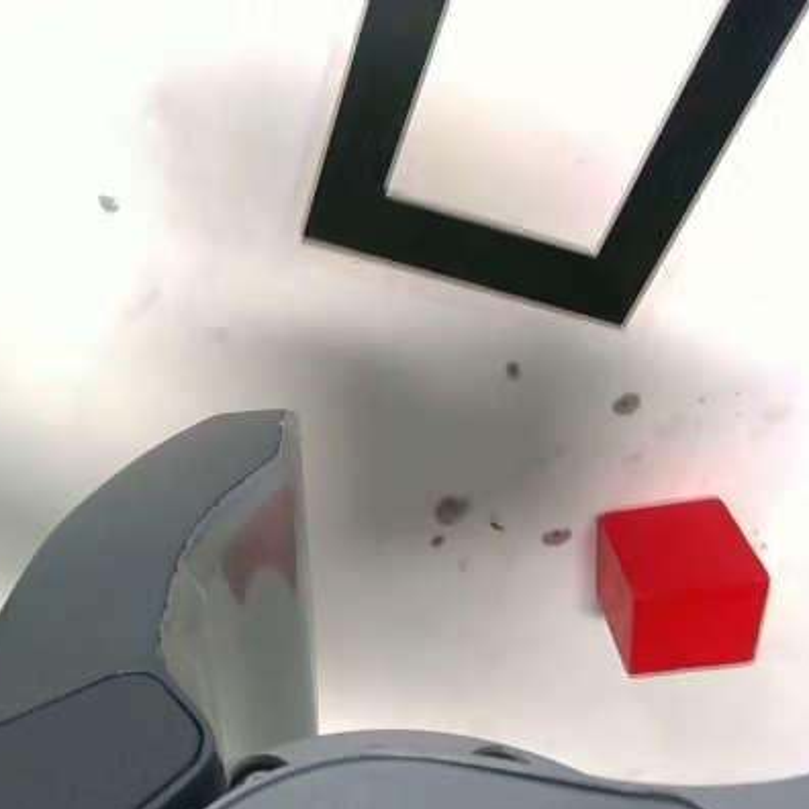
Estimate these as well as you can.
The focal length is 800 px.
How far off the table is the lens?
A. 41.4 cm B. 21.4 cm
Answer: B. 21.4 cm
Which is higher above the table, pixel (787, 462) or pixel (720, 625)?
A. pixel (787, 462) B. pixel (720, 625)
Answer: B. pixel (720, 625)
